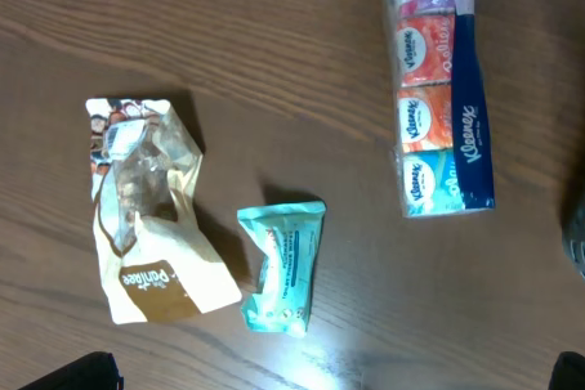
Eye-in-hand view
Suppose the small teal soft packet @ (281,227) stays put and the plastic packet @ (445,140) is blown away from it. Would the plastic packet @ (445,140) drift to the right in the photo?
Answer: Yes
Between the claim that the small teal soft packet @ (281,227) is further left than the plastic packet @ (445,140) and the claim that the plastic packet @ (445,140) is further left than the small teal soft packet @ (281,227), which is correct, the first claim or the second claim?
Answer: The first claim
If you cropped rows off the top of the photo one at a time, which of the plastic packet @ (445,140) or the small teal soft packet @ (281,227) would disappear first?
Answer: The plastic packet
